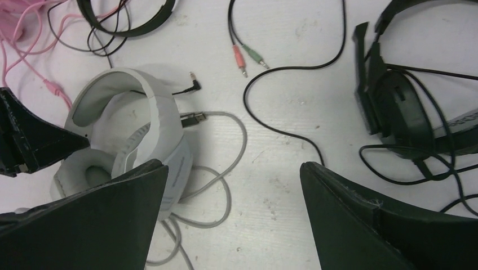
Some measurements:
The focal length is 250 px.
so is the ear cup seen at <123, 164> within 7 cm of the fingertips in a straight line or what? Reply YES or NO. NO
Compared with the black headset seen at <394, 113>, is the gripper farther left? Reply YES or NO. YES
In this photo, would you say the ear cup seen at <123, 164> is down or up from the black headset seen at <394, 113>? Down
